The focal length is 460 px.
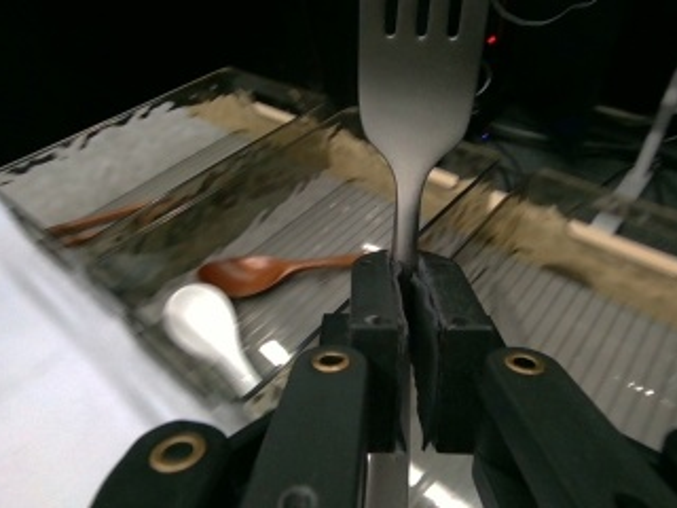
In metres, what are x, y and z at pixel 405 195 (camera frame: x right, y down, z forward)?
(0.014, -0.012, 0.096)

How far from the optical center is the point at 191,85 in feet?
1.621

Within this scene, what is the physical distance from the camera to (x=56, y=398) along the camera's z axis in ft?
1.032

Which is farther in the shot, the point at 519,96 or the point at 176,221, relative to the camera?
the point at 519,96

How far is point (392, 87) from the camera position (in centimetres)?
9.4

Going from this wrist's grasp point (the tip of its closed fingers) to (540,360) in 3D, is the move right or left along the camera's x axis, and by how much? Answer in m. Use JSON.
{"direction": "right", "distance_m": 0.018}

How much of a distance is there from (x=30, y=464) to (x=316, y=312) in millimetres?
199

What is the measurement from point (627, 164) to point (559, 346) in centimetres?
148.5

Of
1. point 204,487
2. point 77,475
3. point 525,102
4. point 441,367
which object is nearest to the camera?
point 204,487

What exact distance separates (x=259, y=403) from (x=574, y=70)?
1.447m

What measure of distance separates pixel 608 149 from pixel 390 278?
5.835 feet

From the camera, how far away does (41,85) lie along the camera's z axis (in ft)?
2.516

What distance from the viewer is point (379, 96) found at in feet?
0.310

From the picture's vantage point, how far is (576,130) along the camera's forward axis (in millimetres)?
1402

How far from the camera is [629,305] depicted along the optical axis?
1.064 feet

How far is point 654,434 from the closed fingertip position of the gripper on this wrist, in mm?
244

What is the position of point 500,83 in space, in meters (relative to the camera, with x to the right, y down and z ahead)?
(0.580, -0.611, 1.623)

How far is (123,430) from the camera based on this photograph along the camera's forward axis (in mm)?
292

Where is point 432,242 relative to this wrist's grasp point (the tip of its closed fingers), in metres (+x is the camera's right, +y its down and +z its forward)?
(0.050, -0.014, 0.191)

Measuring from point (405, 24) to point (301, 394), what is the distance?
72mm

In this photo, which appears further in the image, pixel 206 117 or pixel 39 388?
pixel 206 117

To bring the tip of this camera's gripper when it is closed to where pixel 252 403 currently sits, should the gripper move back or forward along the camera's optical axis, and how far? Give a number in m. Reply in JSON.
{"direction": "forward", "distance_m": 0.106}

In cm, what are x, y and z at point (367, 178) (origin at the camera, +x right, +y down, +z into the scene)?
(2.8, -7.4, 45.1)

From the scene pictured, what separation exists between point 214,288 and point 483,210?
0.210 meters

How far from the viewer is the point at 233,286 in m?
0.352

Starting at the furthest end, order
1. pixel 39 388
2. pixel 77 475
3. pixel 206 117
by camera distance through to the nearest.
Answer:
pixel 206 117 > pixel 39 388 > pixel 77 475

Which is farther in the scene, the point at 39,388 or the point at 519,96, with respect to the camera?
the point at 519,96
